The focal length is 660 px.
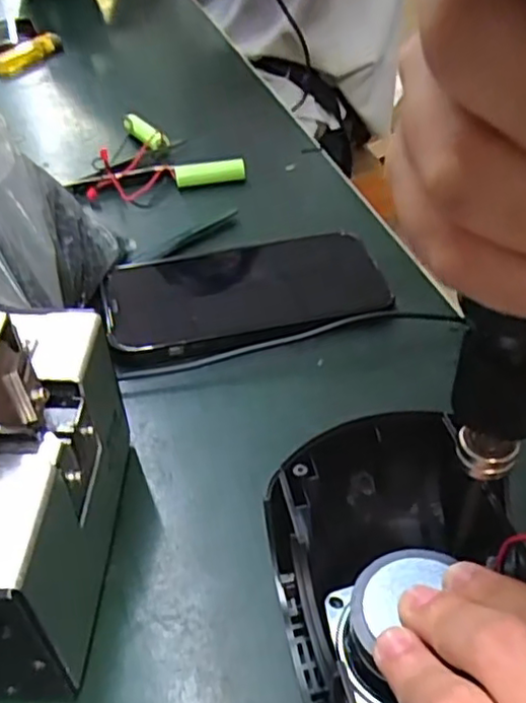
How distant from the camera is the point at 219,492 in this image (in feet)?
0.964

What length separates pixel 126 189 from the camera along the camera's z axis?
20.07 inches

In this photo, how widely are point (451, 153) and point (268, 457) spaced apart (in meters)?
0.203

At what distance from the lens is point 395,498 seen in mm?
248

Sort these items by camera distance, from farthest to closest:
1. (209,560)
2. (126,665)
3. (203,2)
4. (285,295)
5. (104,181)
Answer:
(203,2)
(104,181)
(285,295)
(209,560)
(126,665)

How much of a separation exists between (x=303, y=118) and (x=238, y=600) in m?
0.799

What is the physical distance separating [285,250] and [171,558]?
8.56 inches

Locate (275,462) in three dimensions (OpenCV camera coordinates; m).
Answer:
(0.006, 0.052, 0.307)

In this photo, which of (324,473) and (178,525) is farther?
(178,525)

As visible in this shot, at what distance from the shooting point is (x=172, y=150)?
54.2 cm

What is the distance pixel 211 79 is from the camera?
0.795 m

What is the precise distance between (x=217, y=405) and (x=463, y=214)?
0.745 ft

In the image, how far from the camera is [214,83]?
787 mm

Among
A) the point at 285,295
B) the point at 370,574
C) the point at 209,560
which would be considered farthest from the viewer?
the point at 285,295

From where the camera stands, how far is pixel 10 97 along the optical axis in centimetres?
64.5

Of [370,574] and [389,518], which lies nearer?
[370,574]

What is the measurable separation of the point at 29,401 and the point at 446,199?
15.5cm

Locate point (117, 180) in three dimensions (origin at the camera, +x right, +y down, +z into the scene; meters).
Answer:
(-0.104, -0.120, 0.503)

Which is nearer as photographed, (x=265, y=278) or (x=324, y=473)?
(x=324, y=473)

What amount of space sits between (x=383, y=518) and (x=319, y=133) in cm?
80.5

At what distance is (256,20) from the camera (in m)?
0.872

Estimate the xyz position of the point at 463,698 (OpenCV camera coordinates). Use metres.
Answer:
(0.045, 0.077, 0.138)

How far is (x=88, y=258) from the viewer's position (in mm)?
390
